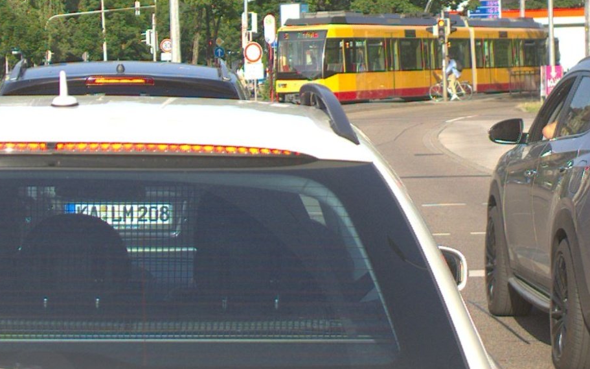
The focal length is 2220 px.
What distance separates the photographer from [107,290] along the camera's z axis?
157 inches

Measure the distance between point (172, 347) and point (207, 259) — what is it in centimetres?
16

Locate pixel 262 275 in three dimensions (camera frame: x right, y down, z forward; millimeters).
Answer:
(-50, 142, 3487)

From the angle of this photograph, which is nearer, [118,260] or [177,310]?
[177,310]

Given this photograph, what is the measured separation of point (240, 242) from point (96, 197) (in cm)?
25

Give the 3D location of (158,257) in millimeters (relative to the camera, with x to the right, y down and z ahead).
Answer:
(-209, 112, 3410)

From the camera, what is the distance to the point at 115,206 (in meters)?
3.63

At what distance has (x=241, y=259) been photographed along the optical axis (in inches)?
143

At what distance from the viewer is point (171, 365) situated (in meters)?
3.62

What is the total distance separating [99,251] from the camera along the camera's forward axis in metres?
3.61

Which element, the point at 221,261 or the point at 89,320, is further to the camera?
the point at 221,261

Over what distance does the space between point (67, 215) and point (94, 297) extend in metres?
0.29

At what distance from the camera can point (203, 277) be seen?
144 inches

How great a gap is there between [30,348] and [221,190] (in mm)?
438

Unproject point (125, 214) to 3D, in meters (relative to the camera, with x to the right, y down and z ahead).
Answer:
(-0.26, 0.05, 3.46)

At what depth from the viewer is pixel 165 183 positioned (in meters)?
3.75

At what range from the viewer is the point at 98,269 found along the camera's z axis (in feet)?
11.8

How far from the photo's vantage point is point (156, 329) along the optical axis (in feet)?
11.5

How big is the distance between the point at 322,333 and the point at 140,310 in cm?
28

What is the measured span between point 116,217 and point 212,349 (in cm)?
39

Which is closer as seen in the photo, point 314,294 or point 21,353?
point 21,353
